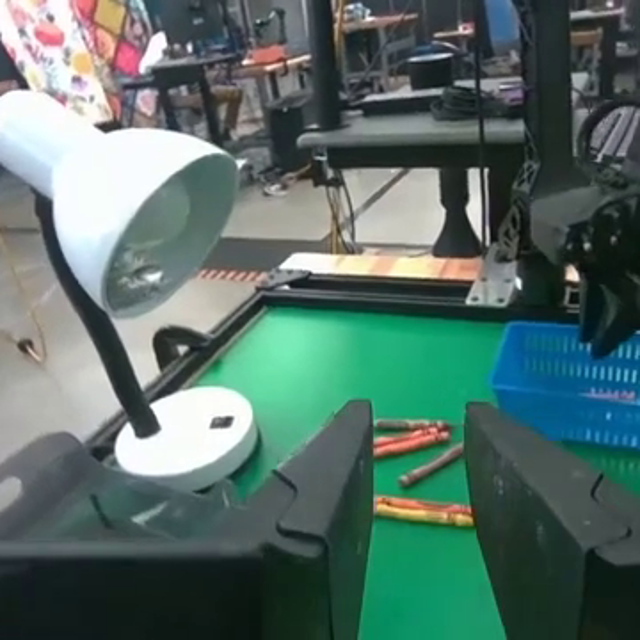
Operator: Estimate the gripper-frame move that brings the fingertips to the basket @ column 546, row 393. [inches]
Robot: You'd move 5.3 inches right, 6.1 inches down and 12.7 inches forward.
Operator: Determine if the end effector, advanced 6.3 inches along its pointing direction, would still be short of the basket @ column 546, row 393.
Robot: Yes.
